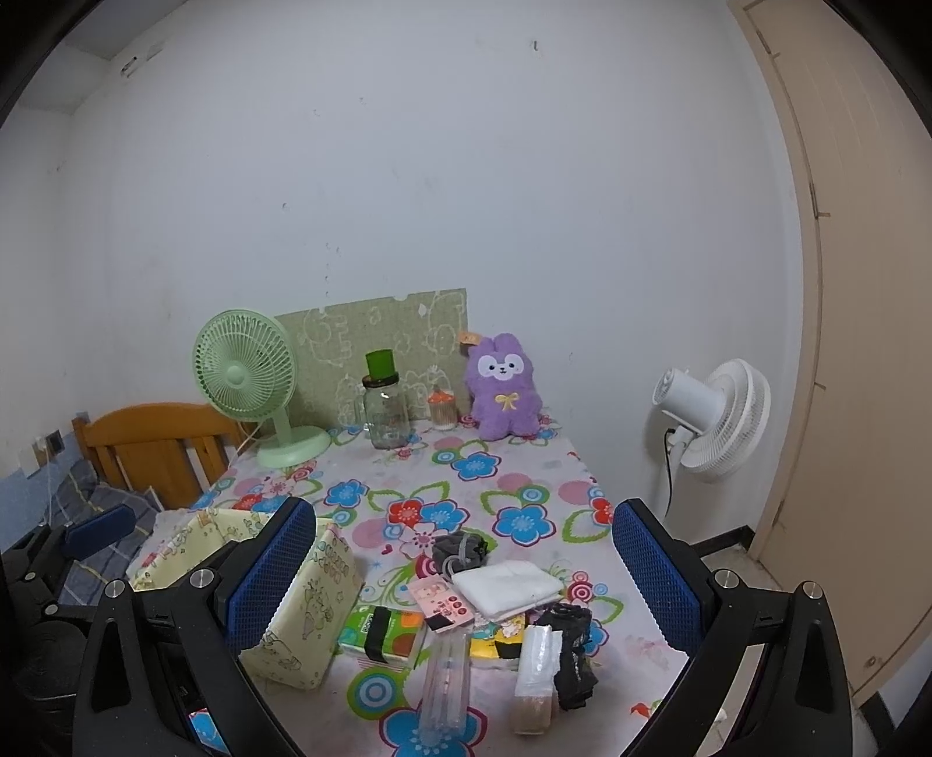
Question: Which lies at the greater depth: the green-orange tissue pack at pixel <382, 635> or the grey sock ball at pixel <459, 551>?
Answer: the grey sock ball

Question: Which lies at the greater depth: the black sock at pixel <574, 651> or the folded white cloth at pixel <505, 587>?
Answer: the folded white cloth

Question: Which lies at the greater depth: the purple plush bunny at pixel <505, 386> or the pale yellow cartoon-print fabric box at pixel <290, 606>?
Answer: the purple plush bunny

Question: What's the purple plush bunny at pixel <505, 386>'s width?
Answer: 13.1 cm

